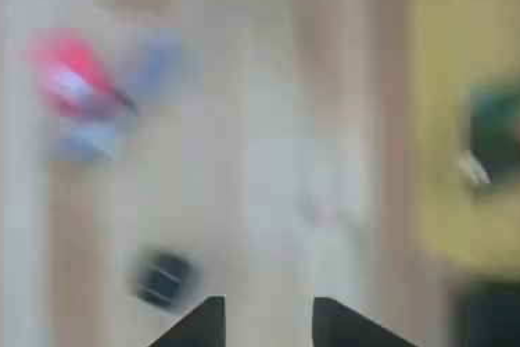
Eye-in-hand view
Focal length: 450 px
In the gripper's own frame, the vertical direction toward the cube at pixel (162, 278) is down.
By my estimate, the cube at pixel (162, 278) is 0.266 meters from the camera.
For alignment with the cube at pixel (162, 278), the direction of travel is left.
